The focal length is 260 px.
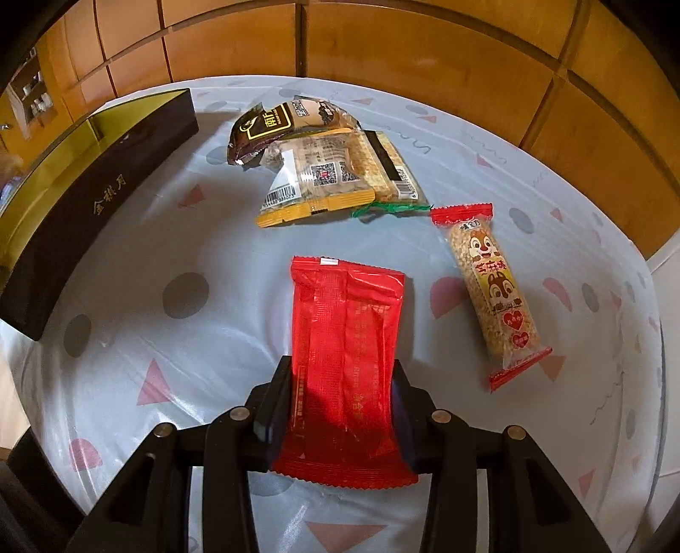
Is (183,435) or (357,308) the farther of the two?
(357,308)

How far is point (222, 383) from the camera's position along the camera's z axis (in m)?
0.116

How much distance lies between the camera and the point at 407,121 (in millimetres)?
248

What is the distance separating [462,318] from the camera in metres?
0.143

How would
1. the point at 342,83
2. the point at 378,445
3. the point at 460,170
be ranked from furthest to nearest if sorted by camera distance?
the point at 342,83
the point at 460,170
the point at 378,445

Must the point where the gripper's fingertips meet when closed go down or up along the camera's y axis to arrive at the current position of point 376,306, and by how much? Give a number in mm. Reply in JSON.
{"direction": "up", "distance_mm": 32}

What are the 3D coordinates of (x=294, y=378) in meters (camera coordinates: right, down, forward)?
(-0.018, 0.033, 0.103)

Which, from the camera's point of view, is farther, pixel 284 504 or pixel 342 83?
pixel 342 83

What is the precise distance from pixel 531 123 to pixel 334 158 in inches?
13.59

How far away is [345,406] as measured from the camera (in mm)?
96

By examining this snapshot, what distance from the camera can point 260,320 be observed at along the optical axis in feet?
0.436

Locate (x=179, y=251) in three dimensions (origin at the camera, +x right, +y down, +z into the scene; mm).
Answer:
(-104, -30, 148)

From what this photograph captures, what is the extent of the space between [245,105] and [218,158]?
0.415 ft

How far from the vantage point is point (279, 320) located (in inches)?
5.28

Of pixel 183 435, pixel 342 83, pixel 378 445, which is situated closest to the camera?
pixel 183 435

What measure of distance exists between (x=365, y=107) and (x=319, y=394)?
31.3 centimetres

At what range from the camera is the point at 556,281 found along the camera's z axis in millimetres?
164

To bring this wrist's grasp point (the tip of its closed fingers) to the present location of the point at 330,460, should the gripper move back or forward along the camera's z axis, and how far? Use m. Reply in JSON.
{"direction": "back", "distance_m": 0.043}

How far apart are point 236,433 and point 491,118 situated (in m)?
0.448

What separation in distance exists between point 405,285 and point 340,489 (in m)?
0.116

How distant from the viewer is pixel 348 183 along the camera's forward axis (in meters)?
0.150

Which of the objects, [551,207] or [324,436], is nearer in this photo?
[324,436]

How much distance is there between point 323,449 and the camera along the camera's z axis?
0.088 m

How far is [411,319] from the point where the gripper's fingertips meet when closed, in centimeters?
4.7

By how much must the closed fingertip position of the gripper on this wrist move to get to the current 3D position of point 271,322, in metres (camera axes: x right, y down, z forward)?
(-0.036, -0.023, 0.004)

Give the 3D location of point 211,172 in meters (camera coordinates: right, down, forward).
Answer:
(-0.107, -0.105, 0.185)

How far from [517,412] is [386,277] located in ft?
0.376
